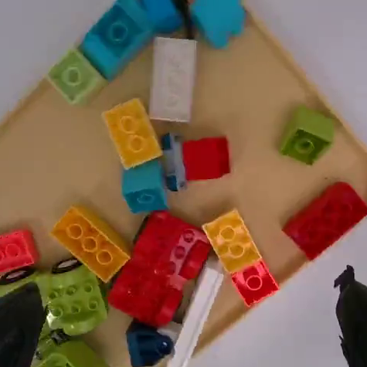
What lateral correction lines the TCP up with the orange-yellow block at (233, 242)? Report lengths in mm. Right by 36 millimeters.
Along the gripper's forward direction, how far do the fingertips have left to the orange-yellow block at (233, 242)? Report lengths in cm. Around 13.6 centimeters.
